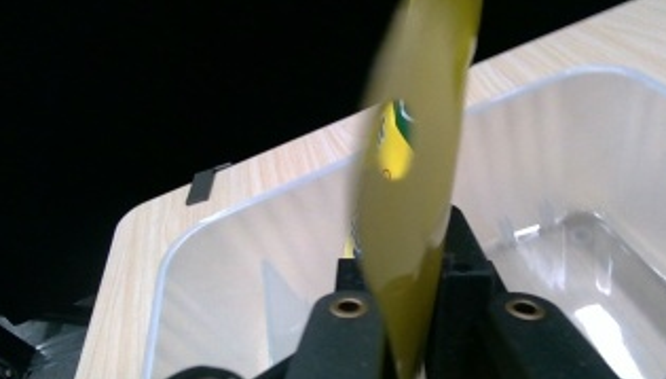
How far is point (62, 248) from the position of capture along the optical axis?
1067 millimetres

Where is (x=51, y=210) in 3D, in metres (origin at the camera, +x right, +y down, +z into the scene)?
(-0.587, 0.045, 0.999)

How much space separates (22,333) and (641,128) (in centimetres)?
154.4

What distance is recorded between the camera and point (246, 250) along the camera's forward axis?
238 mm

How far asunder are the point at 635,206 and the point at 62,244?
3.705ft

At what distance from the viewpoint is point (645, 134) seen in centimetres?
20.3

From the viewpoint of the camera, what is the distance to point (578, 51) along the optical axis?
38.8 centimetres

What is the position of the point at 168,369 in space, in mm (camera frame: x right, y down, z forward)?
(-65, 71, 184)

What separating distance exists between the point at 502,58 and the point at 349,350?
41.9cm

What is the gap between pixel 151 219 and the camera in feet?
1.40

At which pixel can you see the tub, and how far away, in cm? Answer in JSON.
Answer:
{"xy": [656, 208], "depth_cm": 21.5}

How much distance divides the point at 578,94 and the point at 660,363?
5.09 inches

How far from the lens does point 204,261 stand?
23.0cm

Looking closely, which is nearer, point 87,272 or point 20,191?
point 20,191

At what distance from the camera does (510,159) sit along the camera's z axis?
0.779ft

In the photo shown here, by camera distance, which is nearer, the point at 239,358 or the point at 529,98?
the point at 529,98

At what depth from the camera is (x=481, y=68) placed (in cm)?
42.0

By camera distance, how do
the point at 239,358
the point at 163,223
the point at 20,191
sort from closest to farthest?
the point at 239,358 < the point at 163,223 < the point at 20,191
